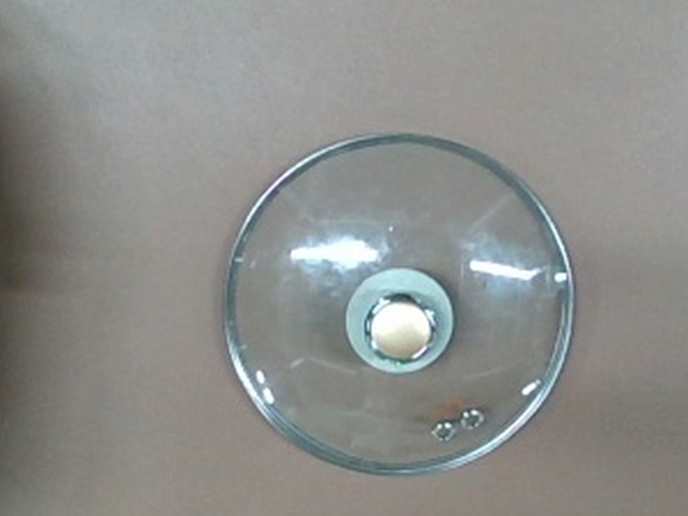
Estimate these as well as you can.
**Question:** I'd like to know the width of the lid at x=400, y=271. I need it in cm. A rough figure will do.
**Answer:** 24cm

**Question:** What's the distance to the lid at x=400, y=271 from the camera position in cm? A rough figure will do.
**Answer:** 60cm

